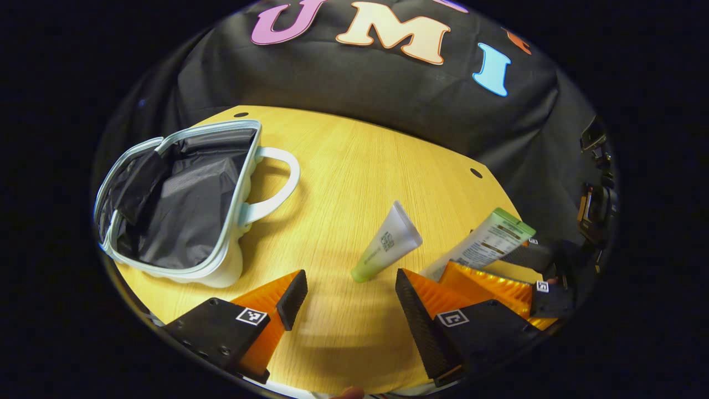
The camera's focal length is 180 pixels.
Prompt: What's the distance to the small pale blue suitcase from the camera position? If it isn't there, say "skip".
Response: 0.111 m

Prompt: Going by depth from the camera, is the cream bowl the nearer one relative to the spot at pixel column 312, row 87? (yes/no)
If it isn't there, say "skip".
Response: skip

